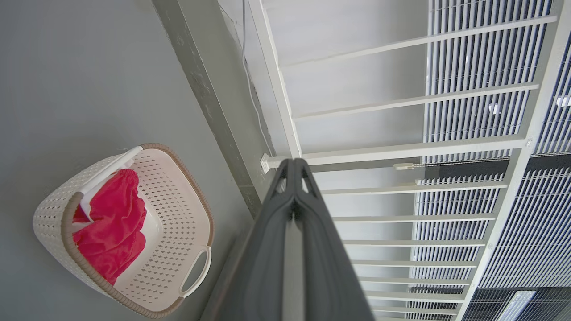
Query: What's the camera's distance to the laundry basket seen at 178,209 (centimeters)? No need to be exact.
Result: 52
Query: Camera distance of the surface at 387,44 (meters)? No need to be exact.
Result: 0.64
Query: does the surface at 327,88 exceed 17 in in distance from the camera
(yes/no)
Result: yes
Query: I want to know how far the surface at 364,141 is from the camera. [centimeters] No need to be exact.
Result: 112
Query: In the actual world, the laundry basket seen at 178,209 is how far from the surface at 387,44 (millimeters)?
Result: 733
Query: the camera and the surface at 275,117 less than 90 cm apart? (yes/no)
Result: no
